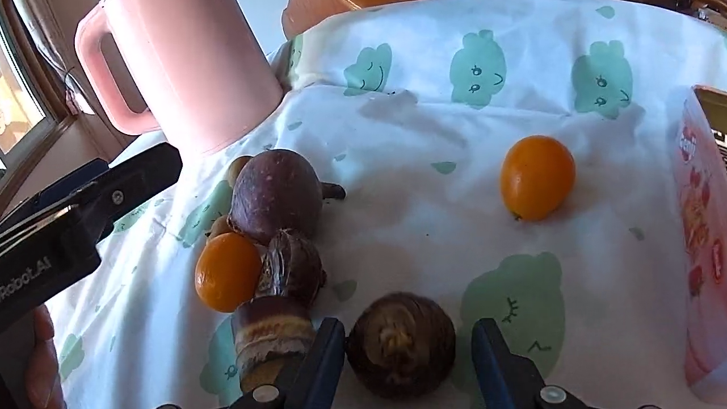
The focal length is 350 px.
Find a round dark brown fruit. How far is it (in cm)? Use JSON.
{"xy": [400, 347], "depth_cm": 10.4}
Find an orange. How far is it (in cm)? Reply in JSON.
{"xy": [538, 167], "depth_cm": 14.0}
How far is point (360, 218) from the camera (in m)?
0.181
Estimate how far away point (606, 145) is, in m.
0.171
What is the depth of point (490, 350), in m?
0.092
